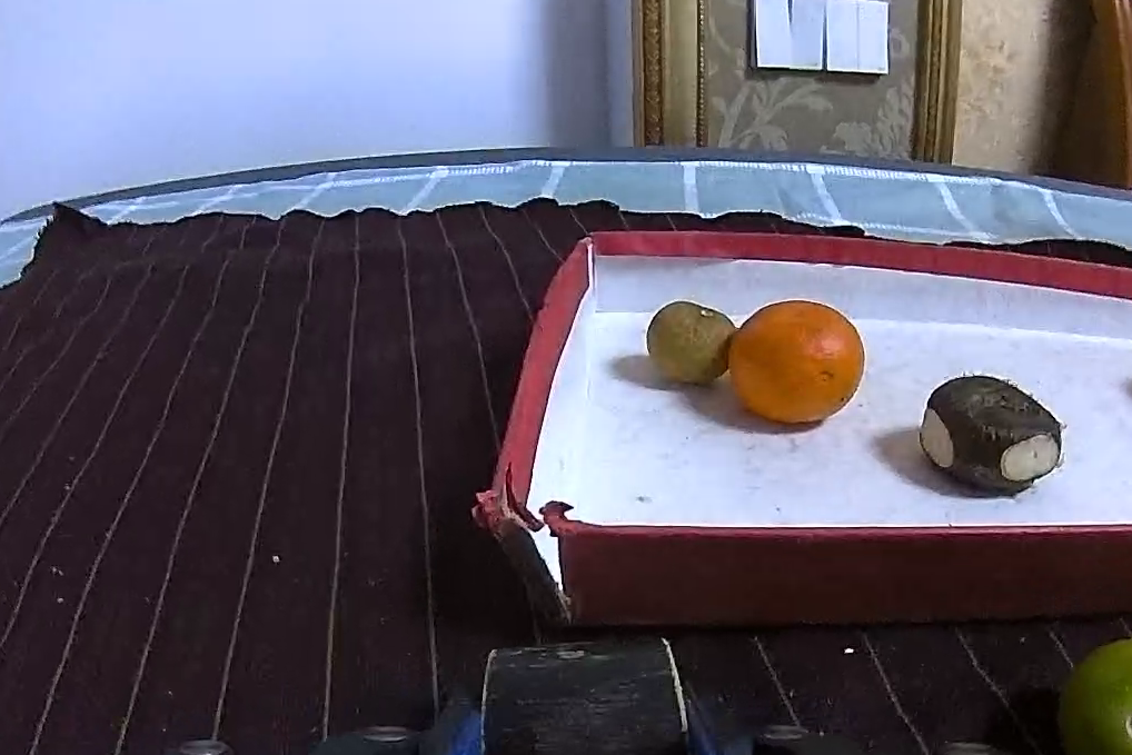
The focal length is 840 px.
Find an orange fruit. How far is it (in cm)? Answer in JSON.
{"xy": [793, 355], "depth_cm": 24.7}
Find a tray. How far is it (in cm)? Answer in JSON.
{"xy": [638, 500], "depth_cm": 23.0}
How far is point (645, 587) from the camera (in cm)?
17.5
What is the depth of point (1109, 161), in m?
0.893
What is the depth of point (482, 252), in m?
0.402
